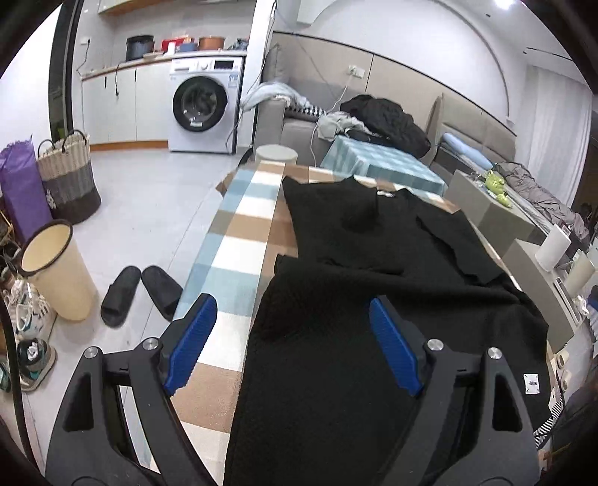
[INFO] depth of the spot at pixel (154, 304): 758 millimetres.
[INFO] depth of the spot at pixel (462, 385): 55 millimetres.
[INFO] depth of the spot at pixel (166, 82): 1608 millimetres.
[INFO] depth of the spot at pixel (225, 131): 1957 millimetres.
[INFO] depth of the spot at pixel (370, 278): 281 millimetres.
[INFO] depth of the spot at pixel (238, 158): 2037 millimetres.
